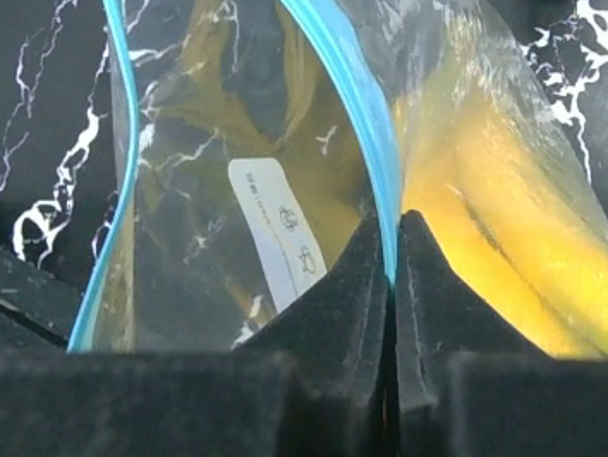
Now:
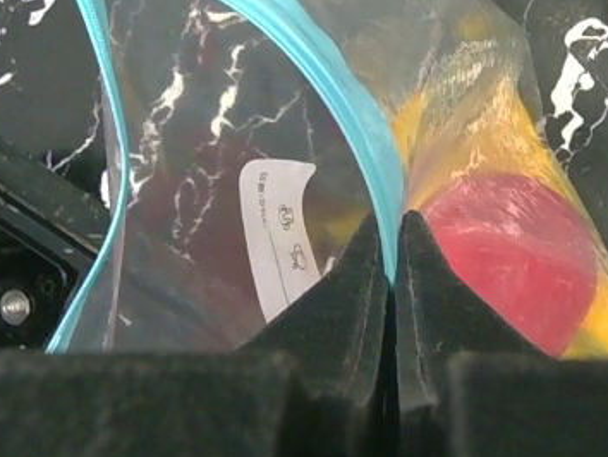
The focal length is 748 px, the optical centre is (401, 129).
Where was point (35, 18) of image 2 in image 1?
out of view
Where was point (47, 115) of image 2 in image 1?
out of view
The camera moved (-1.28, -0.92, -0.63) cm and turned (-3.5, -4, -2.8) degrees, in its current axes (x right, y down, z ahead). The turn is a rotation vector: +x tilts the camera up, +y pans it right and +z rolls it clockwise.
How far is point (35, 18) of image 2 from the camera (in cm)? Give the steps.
Match in image 1: out of view, so can't triangulate
Estimated depth: about 44.7 cm
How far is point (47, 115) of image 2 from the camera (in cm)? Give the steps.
Match in image 1: out of view, so can't triangulate
Estimated depth: about 44.3 cm
